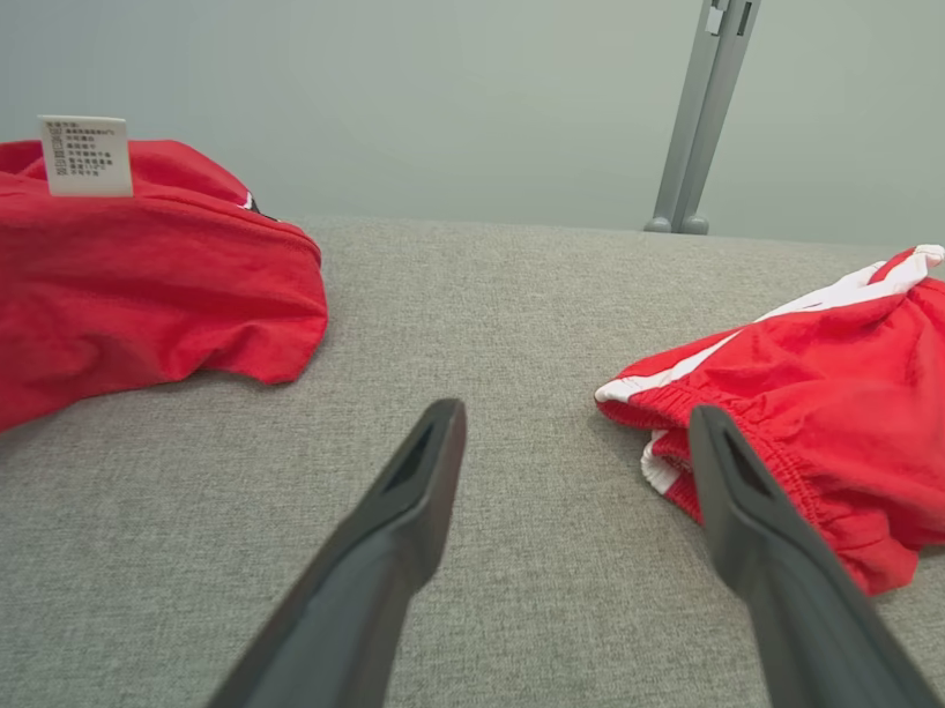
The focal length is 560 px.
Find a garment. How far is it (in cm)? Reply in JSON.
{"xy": [76, 271], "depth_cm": 19.9}
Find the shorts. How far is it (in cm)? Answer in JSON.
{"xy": [861, 400], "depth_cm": 20.4}
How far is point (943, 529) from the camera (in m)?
0.199
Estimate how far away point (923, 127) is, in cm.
72.1
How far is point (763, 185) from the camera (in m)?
0.748
